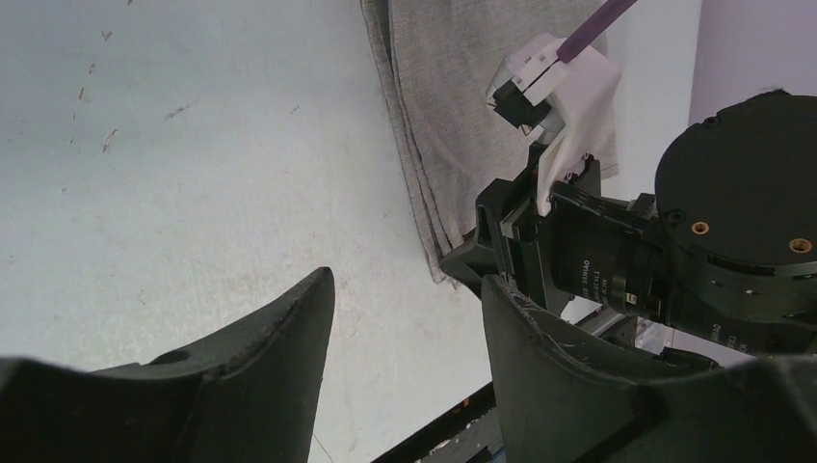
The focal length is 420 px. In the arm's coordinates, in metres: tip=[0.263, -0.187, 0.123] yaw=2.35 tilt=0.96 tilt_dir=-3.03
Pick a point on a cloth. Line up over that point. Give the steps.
Cloth: pixel (443, 40)
Spot straight below the gripper: (274, 237)
Error right in the picture: about 0.131 m
Error up in the picture: about 0.125 m
Picture right, in the arm's axes = (cos(yaw), sin(yaw)) = (cos(2.35), sin(2.35)) = (-0.703, 0.711)
Picture up, in the arm's axes = (-sin(yaw), cos(yaw)) = (-0.711, -0.703)
Move = error right * picture right + error up * picture up = 0.131 * (-0.703, 0.711) + 0.125 * (-0.711, -0.703) = (-0.181, 0.005) m
New position = tip + move = (0.263, -0.187) + (-0.181, 0.005) = (0.082, -0.182) m
Length of the move = sqrt((-0.181)^2 + 0.005^2) = 0.181 m
Lined up before moving (within 0.02 m)? 0.181 >= 0.02, so no
